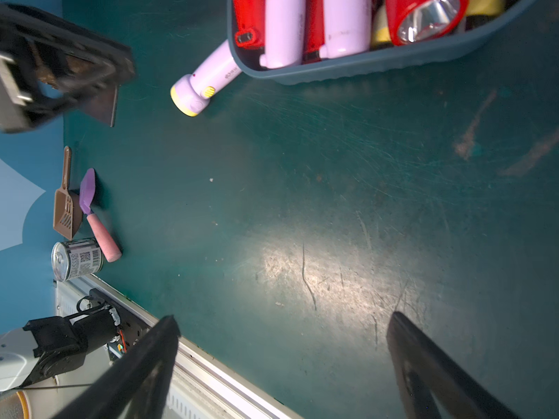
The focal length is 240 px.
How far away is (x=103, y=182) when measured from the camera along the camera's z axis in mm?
484

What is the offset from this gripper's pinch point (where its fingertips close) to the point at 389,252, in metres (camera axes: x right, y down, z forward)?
(0.115, -0.007, 0.150)

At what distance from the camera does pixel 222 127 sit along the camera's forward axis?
33.0cm

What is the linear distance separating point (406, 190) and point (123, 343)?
57.0 centimetres

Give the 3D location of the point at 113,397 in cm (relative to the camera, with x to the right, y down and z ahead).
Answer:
(-4.4, 4.6, 6.2)

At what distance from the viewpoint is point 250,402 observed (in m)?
0.35

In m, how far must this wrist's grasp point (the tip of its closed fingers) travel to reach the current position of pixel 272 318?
0.24

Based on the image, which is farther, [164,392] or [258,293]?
[258,293]

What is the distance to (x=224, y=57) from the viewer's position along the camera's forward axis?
11.04 inches

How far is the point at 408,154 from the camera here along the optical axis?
23.1 centimetres

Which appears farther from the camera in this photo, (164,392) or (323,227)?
(323,227)

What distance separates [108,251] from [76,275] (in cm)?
10.0

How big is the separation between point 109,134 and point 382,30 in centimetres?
50.7

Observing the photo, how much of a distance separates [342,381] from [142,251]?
0.39 meters

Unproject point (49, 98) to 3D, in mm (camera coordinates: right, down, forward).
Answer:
(-152, -68, 149)

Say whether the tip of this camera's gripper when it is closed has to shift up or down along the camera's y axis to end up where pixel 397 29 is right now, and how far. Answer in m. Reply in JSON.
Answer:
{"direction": "up", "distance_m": 0.162}

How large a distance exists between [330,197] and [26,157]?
731 mm

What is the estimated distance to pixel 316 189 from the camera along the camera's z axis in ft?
0.91

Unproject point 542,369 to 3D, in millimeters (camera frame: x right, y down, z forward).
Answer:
(217, 123, 203)

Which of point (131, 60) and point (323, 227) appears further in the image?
point (323, 227)

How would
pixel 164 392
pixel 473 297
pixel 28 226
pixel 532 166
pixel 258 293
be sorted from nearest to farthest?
1. pixel 164 392
2. pixel 532 166
3. pixel 473 297
4. pixel 258 293
5. pixel 28 226

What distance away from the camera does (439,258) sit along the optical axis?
0.746ft

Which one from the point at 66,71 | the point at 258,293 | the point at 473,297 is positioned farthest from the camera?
the point at 258,293

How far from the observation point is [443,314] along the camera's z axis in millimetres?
231

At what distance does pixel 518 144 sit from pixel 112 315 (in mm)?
652

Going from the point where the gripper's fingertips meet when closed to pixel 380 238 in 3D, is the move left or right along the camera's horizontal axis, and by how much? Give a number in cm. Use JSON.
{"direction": "right", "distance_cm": 10.7}

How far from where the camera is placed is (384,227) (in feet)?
0.81
